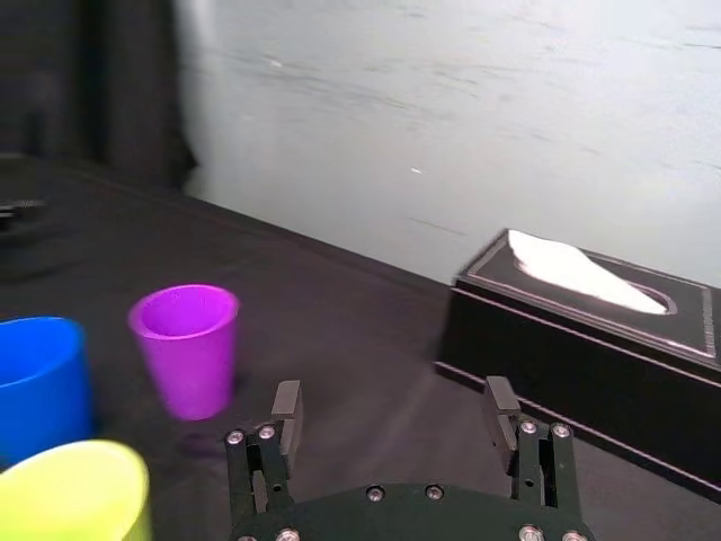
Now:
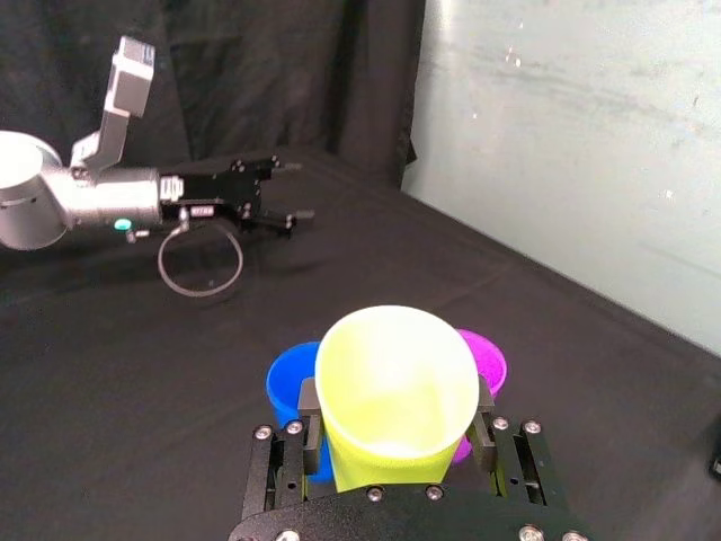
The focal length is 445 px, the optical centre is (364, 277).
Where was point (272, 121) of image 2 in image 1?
[10, 127]
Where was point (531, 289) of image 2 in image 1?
[298, 258]
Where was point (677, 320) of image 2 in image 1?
[441, 277]
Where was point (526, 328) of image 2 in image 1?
[291, 290]
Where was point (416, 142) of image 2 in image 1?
[195, 148]
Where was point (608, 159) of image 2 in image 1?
[364, 146]
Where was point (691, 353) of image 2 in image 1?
[428, 286]
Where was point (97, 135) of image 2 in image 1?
out of view
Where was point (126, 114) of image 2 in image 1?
out of view
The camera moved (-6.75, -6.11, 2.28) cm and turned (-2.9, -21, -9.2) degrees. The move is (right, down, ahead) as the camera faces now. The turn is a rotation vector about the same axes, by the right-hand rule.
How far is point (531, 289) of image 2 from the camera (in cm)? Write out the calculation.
Same point in image 1: (298, 258)
Lens distortion: small
Corrected for the turn = (298, 258) rotated by (2.9, 21, 9.2) degrees = (468, 238)
Parallax in x = 468 − 531 = -63 px
Pixels from centre = 468 − 364 = 104 px
Depth = (focal length × move right − pixels from centre × move ahead) / parallax = (445 × (-6.75) − 104 × 2.28) / (-63) = (-3003.75 − 237.12) / (-63) = -3240.87 / (-63) = 51.4 cm
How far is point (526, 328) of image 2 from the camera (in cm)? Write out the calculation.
Same point in image 1: (291, 290)
Lens distortion: small
Corrected for the turn = (291, 290) rotated by (2.9, 21, 9.2) degrees = (456, 269)
Parallax in x = 456 − 526 = -70 px
Pixels from centre = 456 − 364 = 92 px
Depth = (focal length × move right − pixels from centre × move ahead) / parallax = (445 × (-6.75) − 92 × 2.28) / (-70) = (-3003.75 − 209.76) / (-70) = -3213.51 / (-70) = 45.9 cm
